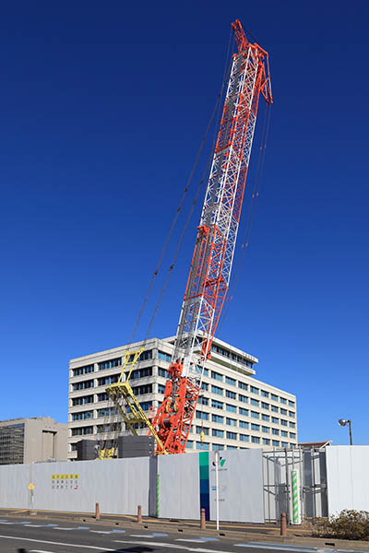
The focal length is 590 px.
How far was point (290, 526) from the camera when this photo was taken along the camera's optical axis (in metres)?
25.4

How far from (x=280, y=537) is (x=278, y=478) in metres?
5.55

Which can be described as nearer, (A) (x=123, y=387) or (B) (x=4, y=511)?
(B) (x=4, y=511)

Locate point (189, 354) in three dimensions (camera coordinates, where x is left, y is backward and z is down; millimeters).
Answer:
(-533, -61875, 8186)

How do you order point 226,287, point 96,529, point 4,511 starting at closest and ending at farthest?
1. point 96,529
2. point 4,511
3. point 226,287

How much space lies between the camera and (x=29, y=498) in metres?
41.5

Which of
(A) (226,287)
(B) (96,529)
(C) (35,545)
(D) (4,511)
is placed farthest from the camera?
(A) (226,287)

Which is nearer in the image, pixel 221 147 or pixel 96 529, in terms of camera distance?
pixel 96 529

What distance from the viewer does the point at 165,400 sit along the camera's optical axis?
202 ft

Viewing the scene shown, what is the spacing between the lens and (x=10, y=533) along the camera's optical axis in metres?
25.6

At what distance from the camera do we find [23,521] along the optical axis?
3256 centimetres

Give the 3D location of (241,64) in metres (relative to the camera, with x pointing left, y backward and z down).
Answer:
(-6.04, -62.72, -22.54)

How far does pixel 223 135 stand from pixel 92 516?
41796 mm

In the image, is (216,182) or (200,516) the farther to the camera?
(216,182)

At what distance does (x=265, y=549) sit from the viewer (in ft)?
64.0

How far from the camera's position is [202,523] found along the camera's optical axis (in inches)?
1006

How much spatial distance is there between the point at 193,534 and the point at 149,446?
76.3 feet

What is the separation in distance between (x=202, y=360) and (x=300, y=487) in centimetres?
3673

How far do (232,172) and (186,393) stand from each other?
23.7 metres

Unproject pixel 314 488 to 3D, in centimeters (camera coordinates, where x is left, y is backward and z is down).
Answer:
(-582, -2644, 950)

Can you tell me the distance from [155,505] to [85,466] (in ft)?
21.3

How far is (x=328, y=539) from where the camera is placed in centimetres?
2056

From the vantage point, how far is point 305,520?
2531 centimetres
